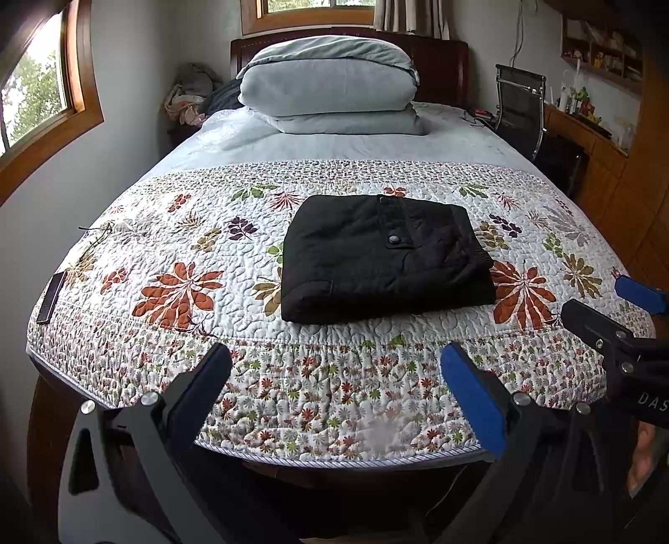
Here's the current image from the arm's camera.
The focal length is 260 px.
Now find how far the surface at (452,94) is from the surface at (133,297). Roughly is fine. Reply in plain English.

Around 2.20 meters.

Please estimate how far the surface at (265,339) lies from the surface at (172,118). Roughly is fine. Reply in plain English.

About 2.01 meters.

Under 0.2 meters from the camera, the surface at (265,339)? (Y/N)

N

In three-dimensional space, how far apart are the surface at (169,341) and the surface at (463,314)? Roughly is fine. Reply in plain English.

My estimate is 0.45 meters.

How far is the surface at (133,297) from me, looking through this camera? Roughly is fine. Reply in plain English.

Looks like 0.37 meters.

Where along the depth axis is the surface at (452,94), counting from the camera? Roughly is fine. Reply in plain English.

Close to 1.47 meters.

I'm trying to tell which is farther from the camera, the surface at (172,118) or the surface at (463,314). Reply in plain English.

The surface at (172,118) is the more distant one.

